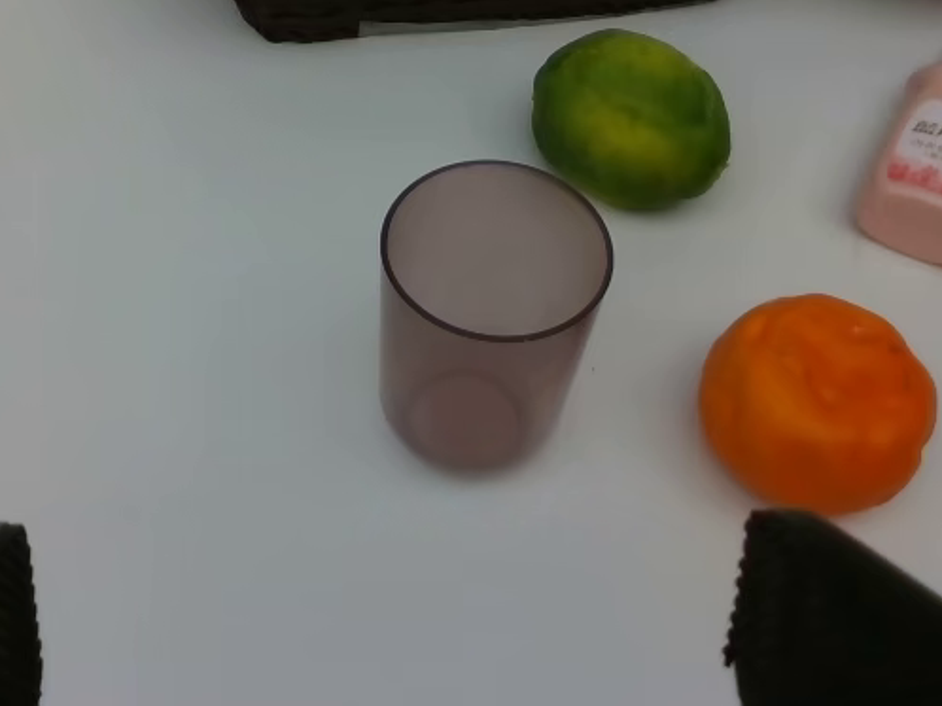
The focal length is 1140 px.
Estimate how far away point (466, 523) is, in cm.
37.9
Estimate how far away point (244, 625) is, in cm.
35.5
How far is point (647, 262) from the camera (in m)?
0.449
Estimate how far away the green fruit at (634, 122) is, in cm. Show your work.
Physical size: about 7.9 cm
Edges: (545, 63), (715, 176)
Apparent size = sqrt((715 - 545)^2 + (176 - 63)^2) = 204 px
Distance from the camera = focal length * physical size / apparent size = 1140 * 7.9 / 204 = 44.1 cm
